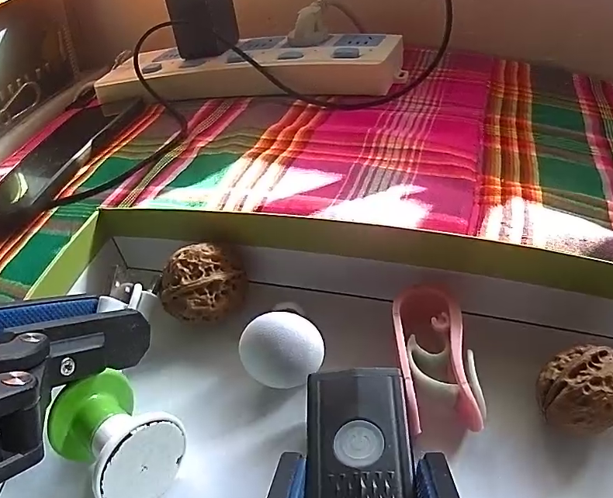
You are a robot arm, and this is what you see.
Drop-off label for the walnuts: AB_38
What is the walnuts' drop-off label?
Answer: AB_38
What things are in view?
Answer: There are two walnuts, a white ball-like object, a pink clip-like object, a green and white knob-like object, a power strip and a striped cloth.
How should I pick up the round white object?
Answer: Grip it gently around its sides, since it could roll or be fragile.
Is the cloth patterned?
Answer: Yes, it has colorful stripes.
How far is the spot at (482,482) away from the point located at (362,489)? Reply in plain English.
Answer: approx 4.2 cm
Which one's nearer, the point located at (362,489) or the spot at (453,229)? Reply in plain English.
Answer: The point located at (362,489), I think.
